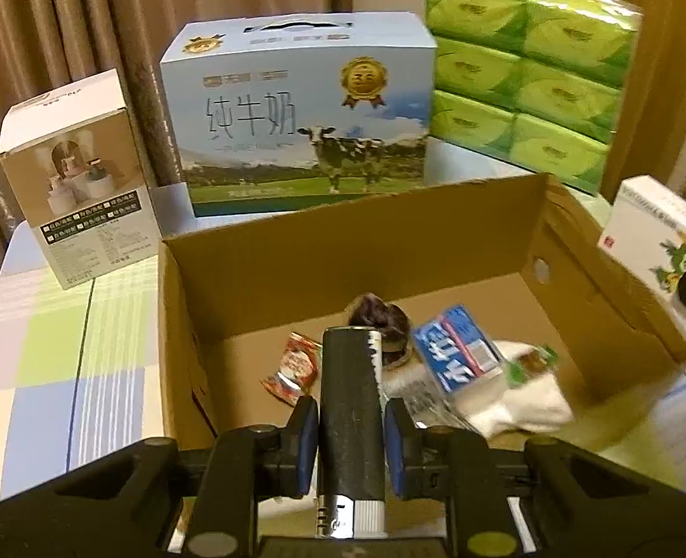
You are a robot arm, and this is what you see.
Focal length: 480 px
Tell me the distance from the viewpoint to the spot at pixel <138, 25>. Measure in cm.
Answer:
106.3
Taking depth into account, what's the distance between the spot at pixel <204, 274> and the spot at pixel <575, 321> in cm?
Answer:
32.0
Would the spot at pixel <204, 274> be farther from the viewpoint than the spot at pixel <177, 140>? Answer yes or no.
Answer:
no
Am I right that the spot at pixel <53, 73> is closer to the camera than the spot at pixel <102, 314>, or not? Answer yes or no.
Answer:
no
